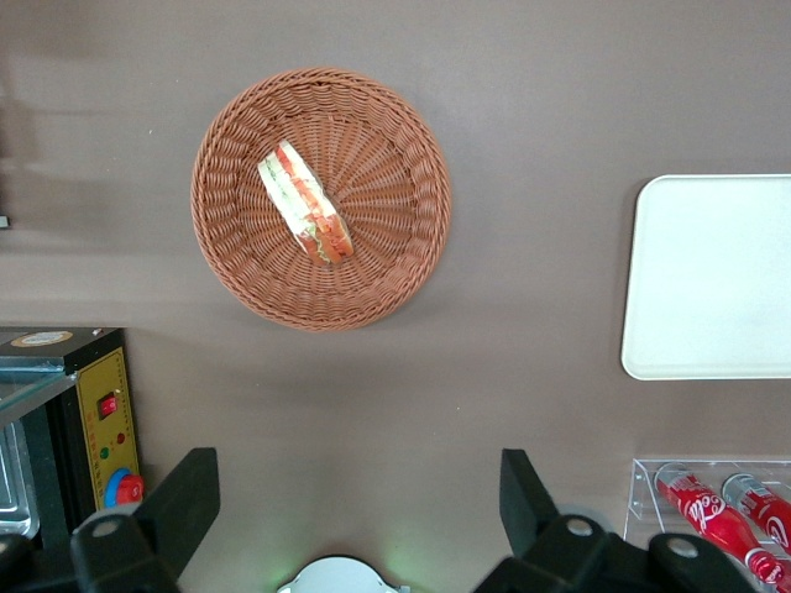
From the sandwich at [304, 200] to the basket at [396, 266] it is 15.3 centimeters.
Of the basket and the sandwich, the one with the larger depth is the basket.
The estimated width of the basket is 29.5 centimeters.
